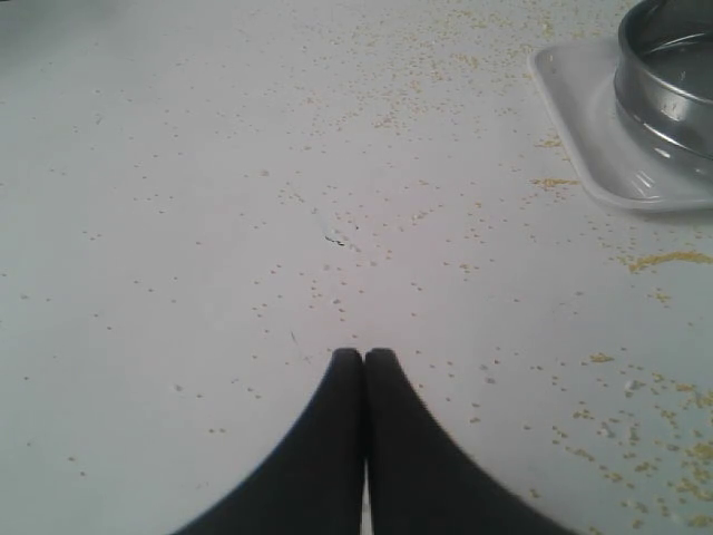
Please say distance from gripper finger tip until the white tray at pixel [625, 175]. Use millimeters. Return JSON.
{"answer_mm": 280}
